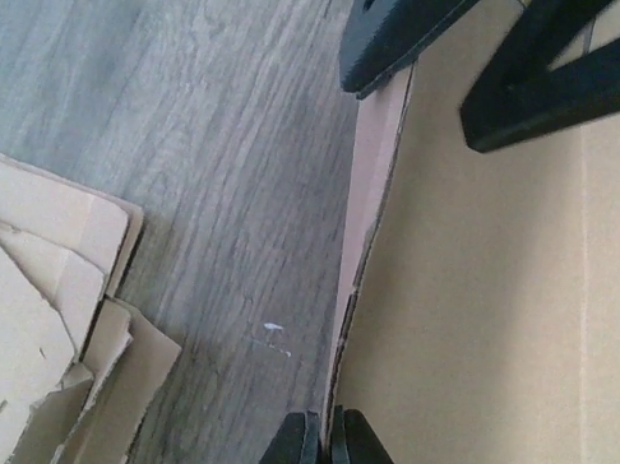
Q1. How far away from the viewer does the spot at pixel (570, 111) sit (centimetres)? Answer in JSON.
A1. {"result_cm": 9.3}

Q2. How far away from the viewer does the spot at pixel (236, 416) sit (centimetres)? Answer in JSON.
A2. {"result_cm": 26.6}

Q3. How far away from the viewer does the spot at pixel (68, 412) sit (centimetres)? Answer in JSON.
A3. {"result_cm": 25.1}

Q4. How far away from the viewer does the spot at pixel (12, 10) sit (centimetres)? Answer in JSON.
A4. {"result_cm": 44.6}

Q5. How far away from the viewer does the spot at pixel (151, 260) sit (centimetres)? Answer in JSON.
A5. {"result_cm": 31.5}

